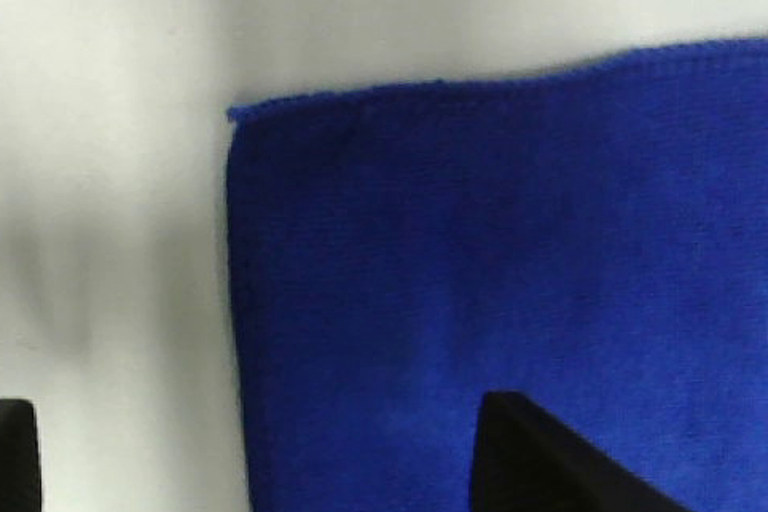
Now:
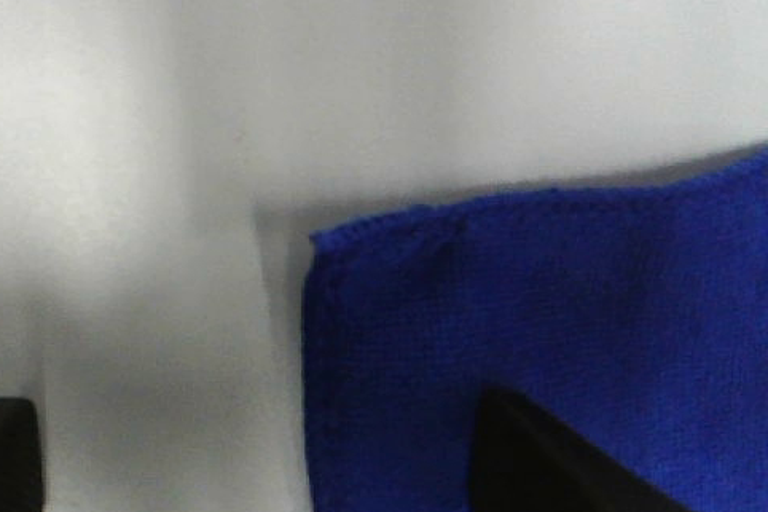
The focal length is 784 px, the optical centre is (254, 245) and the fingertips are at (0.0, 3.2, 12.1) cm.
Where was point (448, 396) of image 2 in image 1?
[354, 264]
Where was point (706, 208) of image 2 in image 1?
[573, 100]
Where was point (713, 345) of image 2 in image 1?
[583, 225]
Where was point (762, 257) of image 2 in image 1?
[626, 147]
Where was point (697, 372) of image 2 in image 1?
[569, 249]
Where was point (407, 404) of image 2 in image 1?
[317, 269]
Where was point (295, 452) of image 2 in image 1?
[223, 310]
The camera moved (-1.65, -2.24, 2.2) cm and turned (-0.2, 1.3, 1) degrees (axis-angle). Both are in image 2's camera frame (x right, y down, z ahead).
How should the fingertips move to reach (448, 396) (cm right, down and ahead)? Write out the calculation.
In image 1: (354, 264)
Lens distortion: small
Without the rotation = (354, 264) rotated by (0.2, -1.3, -1) degrees = (336, 260)
Disparity in y = 260 − 396 = -136 px
Pixels from centre = 260 − 245 = 15 px
Depth = (focal length × move down − pixels from centre × move ahead) / disparity = (784 × (-2.24) − 15 × 2.2) / (-136) = (-1756.16 − 33) / (-136) = -1789.16 / (-136) = 13.2 cm
Right of the camera = (x − centre x) × depth / focal length = (448 − 254) × 13.2 / 784 = 3.3 cm
Down from the camera = (y − centre y) × depth / focal length = (396 − 245) × 13.2 / 784 = 2.5 cm
Offset = (right, down, depth) − fingertips = (3.3, 2.5, 13.2) − (0.0, 3.2, 12.1) = (3.3, -0.7, 1.1) cm
Between the fingers? maybe
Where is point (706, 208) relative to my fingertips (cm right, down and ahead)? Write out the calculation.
In image 1: (573, 100)
Lens distortion: small
Without the rotation = (573, 100) rotated by (0.2, -1.3, -1) degrees = (550, 93)
Disparity in x = 550 − 706 = -156 px
Pixels from centre = 550 − 254 = 296 px
Depth = (focal length × move right − pixels from centre × move ahead) / disparity = (784 × (-1.65) − 296 × 2.2) / (-156) = (-1293.6 − 651.2) / (-156) = -1944.8 / (-156) = 12.5 cm
Right of the camera = (x − centre x) × depth / focal length = (706 − 254) × 12.5 / 784 = 7.2 cm
Down from the camera = (y − centre y) × depth / focal length = (208 − 245) × 12.5 / 784 = -0.6 cm
Offset = (right, down, depth) − fingertips = (7.2, -0.6, 12.5) − (0.0, 3.2, 12.1) = (7.2, -3.8, 0.4) cm
Between the fingers? no
